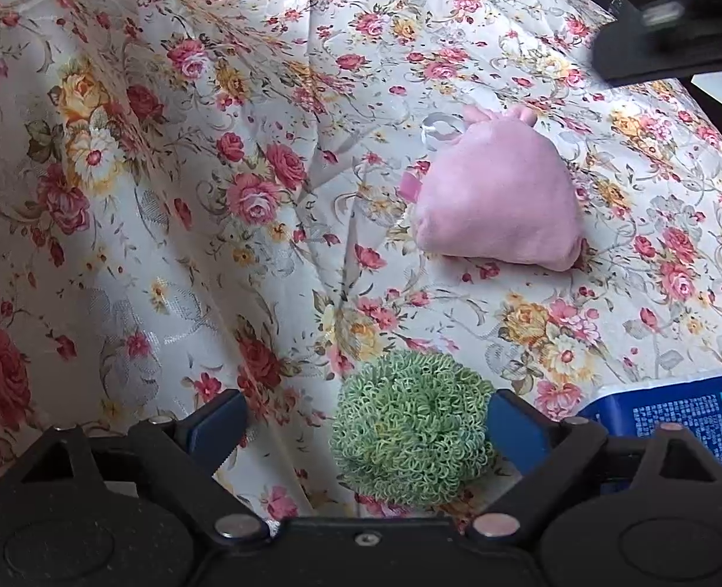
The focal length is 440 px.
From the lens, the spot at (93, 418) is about 12.3 centimetres away.
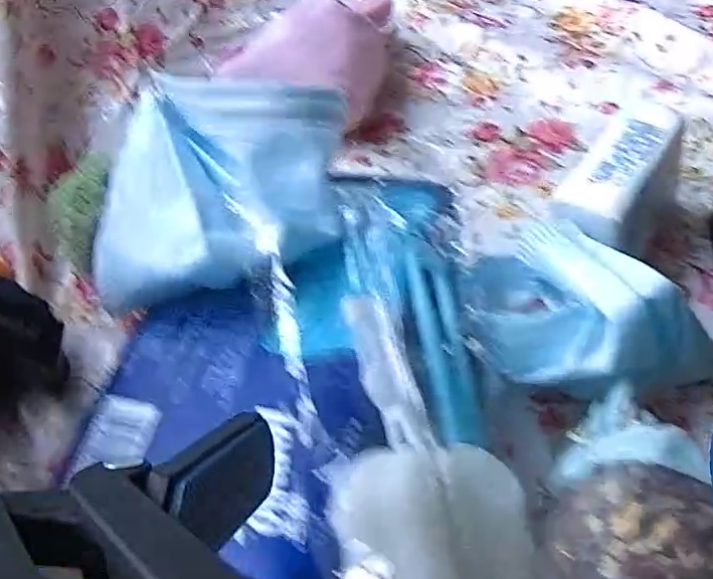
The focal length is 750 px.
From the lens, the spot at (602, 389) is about 21.7 centimetres away.
